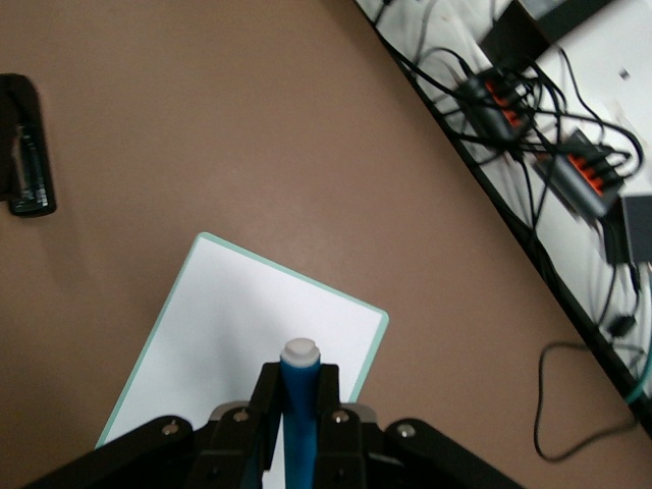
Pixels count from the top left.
Depth of pixel <630, 74> from the viewer?
Answer:
approx. 19.4 inches
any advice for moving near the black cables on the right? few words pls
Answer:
Go slowly, avoid snagging them.
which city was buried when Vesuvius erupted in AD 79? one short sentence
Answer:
Pompeii was buried by the eruption, along with nearby Herculaneum.
Compute the depth of the blue marker at <301, 403> in camera coordinates.
Answer:
approx. 5.8 inches
Report the point-to-point distance between the spot at <245, 350> and the blue marker at <301, 403>.
Answer:
approx. 10.8 inches
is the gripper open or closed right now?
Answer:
It's closed around a blue object with a white end.
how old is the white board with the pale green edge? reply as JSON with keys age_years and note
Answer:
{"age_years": null, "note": "can't tell its age from a photo"}
Where along the depth axis is the spot at <245, 350>, counting from the camera?
Answer:
approx. 16.0 inches
